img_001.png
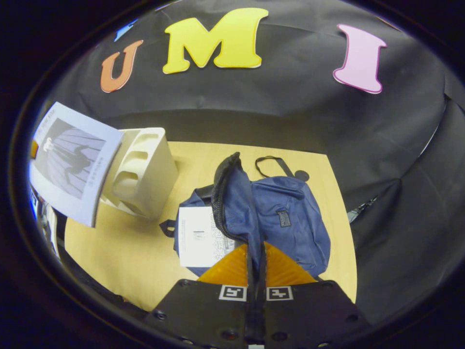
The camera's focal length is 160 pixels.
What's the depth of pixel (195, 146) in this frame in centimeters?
66.8cm
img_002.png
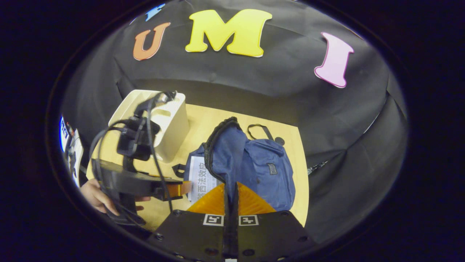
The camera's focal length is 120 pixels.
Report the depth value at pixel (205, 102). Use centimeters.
62.6cm
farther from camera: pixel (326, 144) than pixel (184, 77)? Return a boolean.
True
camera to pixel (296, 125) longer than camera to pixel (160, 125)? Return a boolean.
True
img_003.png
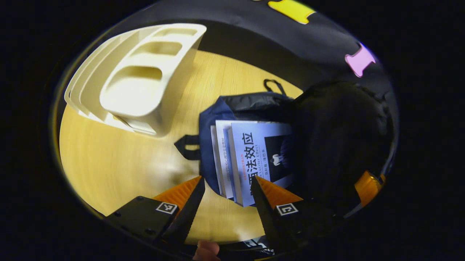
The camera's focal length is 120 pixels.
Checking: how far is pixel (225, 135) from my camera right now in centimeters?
20.5cm
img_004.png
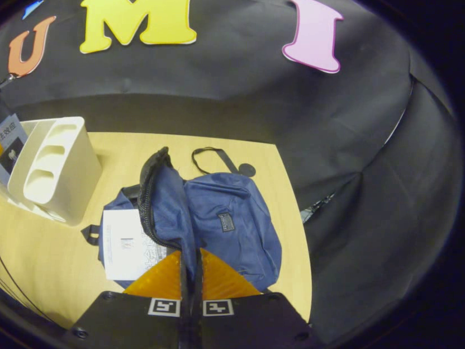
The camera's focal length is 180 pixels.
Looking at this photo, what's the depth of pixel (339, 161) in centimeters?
62.9cm
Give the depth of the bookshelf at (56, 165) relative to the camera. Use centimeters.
24.9cm
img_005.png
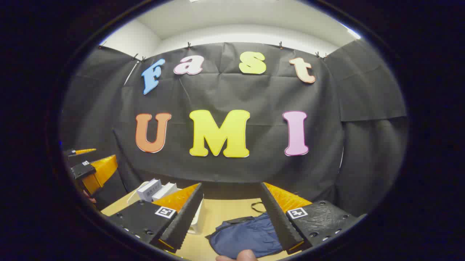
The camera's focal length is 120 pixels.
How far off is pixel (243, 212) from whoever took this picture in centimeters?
57.2cm
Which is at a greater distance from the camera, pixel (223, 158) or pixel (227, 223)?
Pixel (223, 158)
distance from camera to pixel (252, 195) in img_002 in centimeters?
10.8cm
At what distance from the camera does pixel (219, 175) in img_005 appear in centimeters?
66.0cm
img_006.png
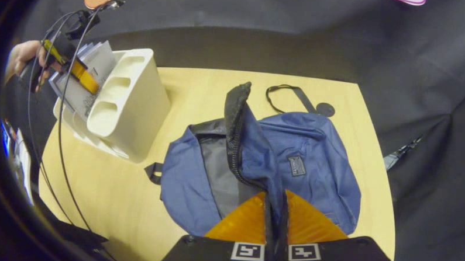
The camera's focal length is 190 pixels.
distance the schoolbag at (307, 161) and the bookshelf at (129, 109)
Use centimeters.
38.6cm
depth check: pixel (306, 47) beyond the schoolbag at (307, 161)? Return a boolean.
True
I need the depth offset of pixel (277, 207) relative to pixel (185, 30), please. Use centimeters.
-37.6cm
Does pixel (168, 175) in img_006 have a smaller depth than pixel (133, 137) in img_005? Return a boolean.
True
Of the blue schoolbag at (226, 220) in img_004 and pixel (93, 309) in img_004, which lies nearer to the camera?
Pixel (93, 309) in img_004
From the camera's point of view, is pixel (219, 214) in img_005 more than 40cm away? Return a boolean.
True
